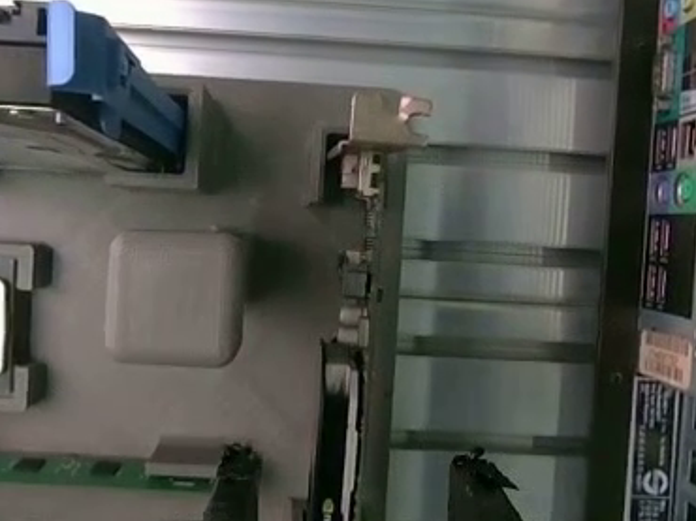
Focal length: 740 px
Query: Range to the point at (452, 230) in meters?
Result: 0.311m.
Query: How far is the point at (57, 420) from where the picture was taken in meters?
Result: 0.296m.
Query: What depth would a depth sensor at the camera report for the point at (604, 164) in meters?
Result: 0.312m.
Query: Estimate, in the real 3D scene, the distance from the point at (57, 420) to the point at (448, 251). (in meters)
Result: 0.174m.
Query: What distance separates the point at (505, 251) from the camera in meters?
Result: 0.312m.
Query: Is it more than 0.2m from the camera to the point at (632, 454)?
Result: Yes.
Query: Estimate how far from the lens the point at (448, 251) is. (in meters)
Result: 0.311m.
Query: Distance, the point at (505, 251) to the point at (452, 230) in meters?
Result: 0.024m.
